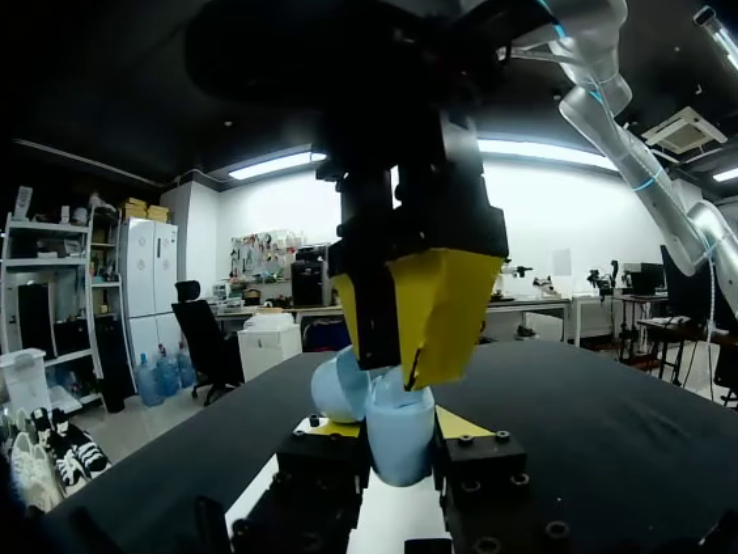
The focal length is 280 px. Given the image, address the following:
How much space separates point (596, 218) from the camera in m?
2.616

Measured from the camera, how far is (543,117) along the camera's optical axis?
7.939 ft

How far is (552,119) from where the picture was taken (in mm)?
2400

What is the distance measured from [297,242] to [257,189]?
112.1cm

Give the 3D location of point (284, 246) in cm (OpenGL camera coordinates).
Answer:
(-106.6, 39.0, -336.4)

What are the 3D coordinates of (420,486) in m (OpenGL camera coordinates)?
(0.033, -0.153, -0.158)

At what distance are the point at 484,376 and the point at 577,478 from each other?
285 mm

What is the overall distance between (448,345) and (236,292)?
378.8 cm

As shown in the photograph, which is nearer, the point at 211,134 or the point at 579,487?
the point at 579,487

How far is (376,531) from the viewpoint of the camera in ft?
0.379

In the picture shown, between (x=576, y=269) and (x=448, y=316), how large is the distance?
11.617 feet

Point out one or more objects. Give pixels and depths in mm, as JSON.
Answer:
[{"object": "case", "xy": [399, 436], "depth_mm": 76}]

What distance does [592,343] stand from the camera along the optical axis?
2641mm

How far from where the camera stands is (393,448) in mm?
77

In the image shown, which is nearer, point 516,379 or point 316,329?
point 516,379

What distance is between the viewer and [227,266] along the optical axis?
3.563m

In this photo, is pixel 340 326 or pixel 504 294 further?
pixel 340 326

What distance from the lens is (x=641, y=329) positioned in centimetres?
196.3
